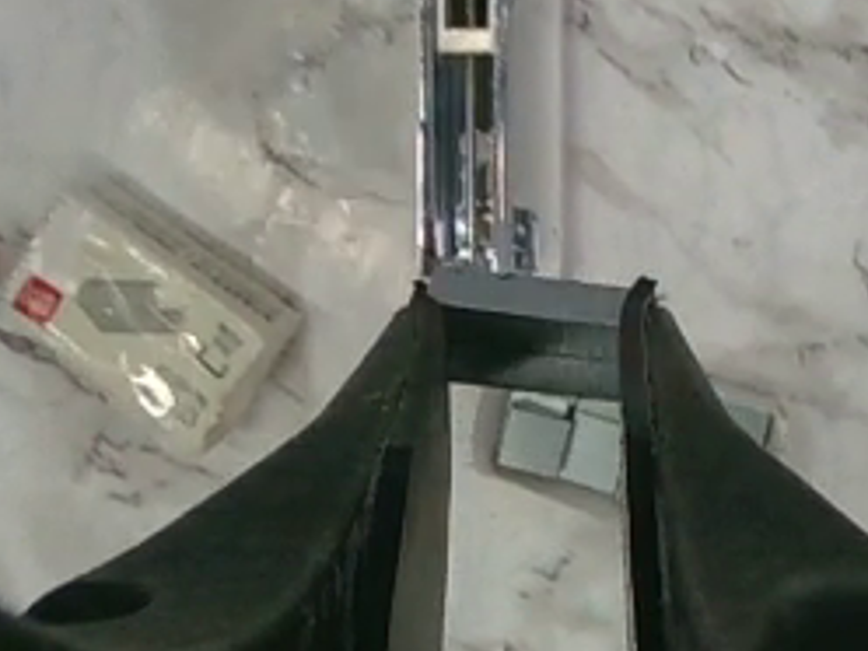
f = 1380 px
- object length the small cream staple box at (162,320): 5.6 cm
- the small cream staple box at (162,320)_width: 3.8 cm
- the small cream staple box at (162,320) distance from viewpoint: 28.0 cm
